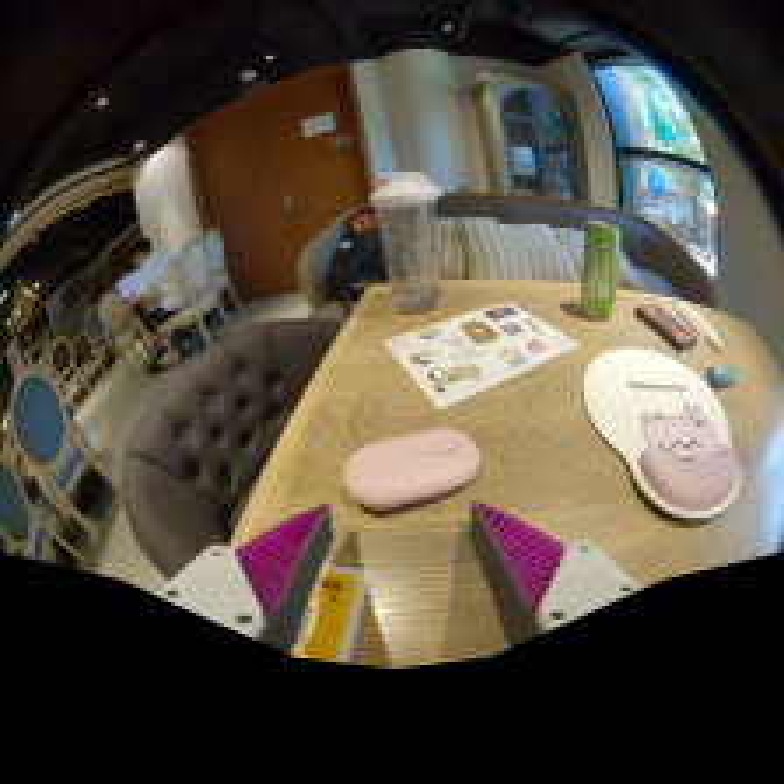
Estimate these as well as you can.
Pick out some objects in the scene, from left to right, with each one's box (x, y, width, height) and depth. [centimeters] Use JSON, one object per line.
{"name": "brown tufted chair", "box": [122, 318, 218, 260], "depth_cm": 49.0}
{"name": "yellow card", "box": [290, 564, 74, 98], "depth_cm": 14.7}
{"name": "black backpack", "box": [326, 206, 62, 112], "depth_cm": 113.4}
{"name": "pink computer mouse", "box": [343, 430, 137, 81], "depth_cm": 22.1}
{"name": "clear plastic bottle", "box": [371, 172, 73, 140], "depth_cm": 34.5}
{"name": "sticker sheet", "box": [385, 301, 193, 109], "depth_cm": 35.4}
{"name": "striped pillow", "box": [434, 217, 35, 63], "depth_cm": 114.1}
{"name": "striped pillow", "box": [458, 217, 123, 67], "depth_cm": 101.9}
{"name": "striped pillow", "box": [553, 228, 91, 62], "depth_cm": 105.6}
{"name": "green can", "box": [581, 220, 42, 102], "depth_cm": 33.9}

